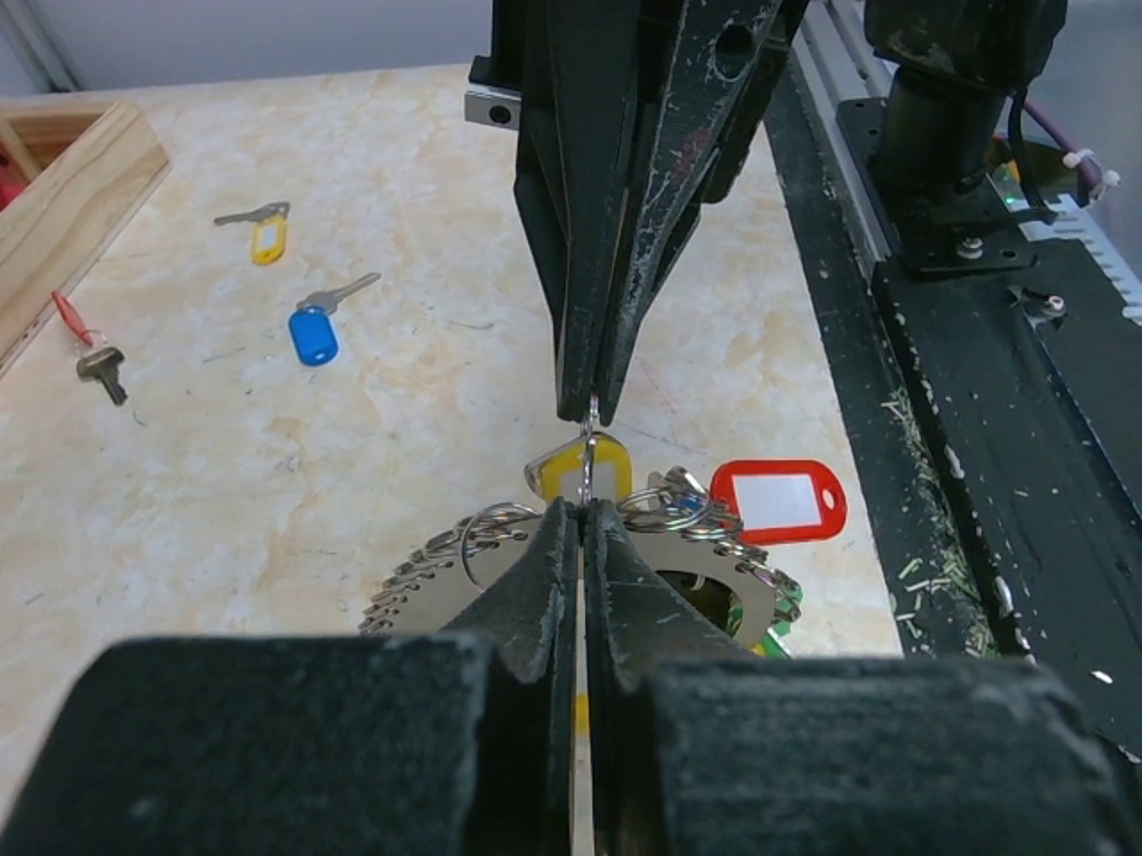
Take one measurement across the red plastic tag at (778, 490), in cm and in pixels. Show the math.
True size ≈ 2.2 cm
Endpoints: (778, 460), (778, 543)
Size in the image = 543 − 460 = 83 px
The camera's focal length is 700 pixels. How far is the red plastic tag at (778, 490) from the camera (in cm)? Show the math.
Depth = focal length × true size ÷ size in the image = 700 × 2.2 ÷ 83 = 18.6 cm
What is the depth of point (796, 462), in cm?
18.7
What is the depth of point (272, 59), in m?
0.68
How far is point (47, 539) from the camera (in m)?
0.32
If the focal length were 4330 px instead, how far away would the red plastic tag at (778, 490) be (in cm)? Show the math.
Depth = focal length × true size ÷ size in the image = 4330 × 2.2 ÷ 83 = 114.8 cm
